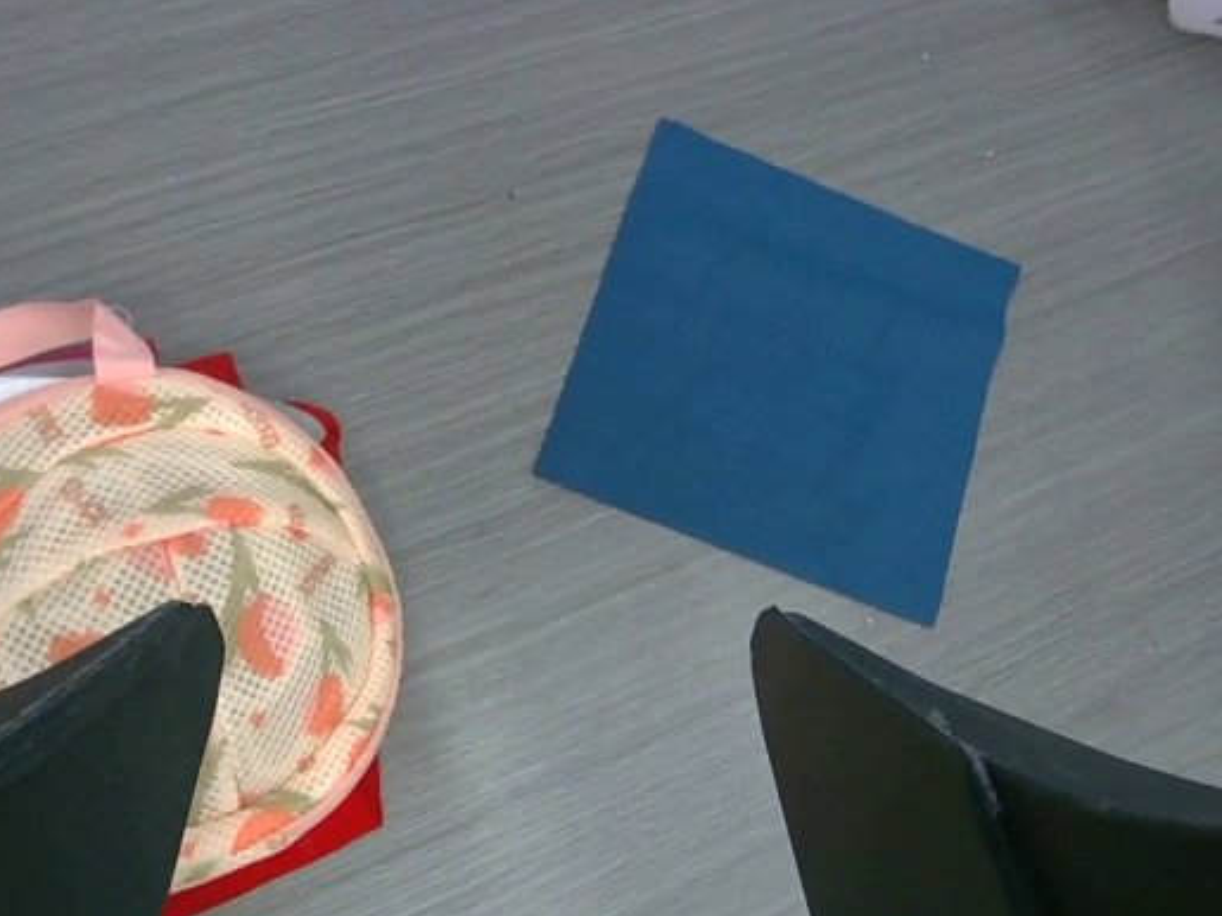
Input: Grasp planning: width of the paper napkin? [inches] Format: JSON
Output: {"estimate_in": 7.9}
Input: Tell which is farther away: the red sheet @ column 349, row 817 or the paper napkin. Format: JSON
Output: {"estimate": "paper napkin"}
